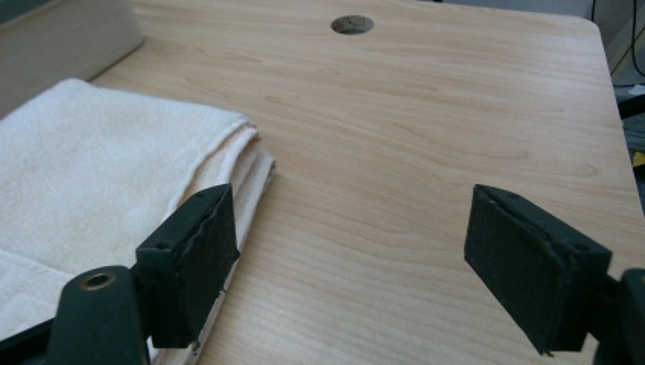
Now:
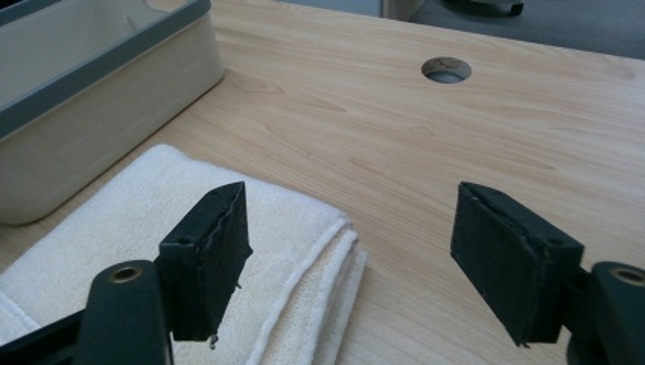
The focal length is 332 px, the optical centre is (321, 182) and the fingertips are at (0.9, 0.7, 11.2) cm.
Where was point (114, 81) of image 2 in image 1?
[17, 29]
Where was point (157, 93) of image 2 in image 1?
[70, 50]
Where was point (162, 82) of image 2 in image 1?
[74, 39]
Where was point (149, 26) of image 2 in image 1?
out of view
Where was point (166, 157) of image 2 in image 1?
[75, 85]
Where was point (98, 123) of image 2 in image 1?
[2, 74]
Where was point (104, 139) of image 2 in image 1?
[11, 92]
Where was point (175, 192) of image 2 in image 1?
[85, 111]
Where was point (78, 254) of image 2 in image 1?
out of view
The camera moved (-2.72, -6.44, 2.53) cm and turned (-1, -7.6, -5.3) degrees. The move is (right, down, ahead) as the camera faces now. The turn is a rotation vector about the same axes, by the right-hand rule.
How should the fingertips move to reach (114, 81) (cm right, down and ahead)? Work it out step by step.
Match in image 1: (17, 29)
Lens distortion: small
Without the rotation = (17, 29) rotated by (1, 7.6, 5.3) degrees = (101, 14)
Disparity in y = 14 - 81 = -67 px
Pixels from centre = 14 - 182 = -168 px
Depth = (focal length · move down - pixels from centre · move ahead) / disparity = (332 · (-6.44) - (-168) · 2.53) / (-67) = (-2138.08 - (-425.04)) / (-67) = -1713.04 / (-67) = 25.6 cm
Right of the camera ≈ -16.1 cm
Down from the camera ≈ -7.9 cm
Offset = (right, down, depth) - fingertips = (-16.1, -7.9, 25.6) - (0.9, 0.7, 11.2) = (-17.0, -8.6, 14.4) cm
Between the fingers? no
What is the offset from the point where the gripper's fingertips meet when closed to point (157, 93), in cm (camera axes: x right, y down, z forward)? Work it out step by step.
Match in image 1: (70, 50)
Lens distortion: small
Without the rotation = (70, 50) rotated by (1, 7.6, 5.3) degrees = (144, 35)
Disparity in y = 35 - 93 = -58 px
Pixels from centre = 35 - 182 = -147 px
Depth = (focal length · move down - pixels from centre · move ahead) / disparity = (332 · (-6.44) - (-147) · 2.53) / (-58) = (-2138.08 - (-371.91)) / (-58) = -1766.17 / (-58) = 30.5 cm
Right of the camera = (x - centre x) · depth / focal length = (157 - 321) · 30.5 / 332 = -15.1 cm
Down from the camera = (y - centre y) · depth / focal length = (93 - 182) · 30.5 / 332 = -8.2 cm
Offset = (right, down, depth) - fingertips = (-15.1, -8.2, 30.5) - (0.9, 0.7, 11.2) = (-16.0, -8.9, 19.3) cm
Between the fingers? no
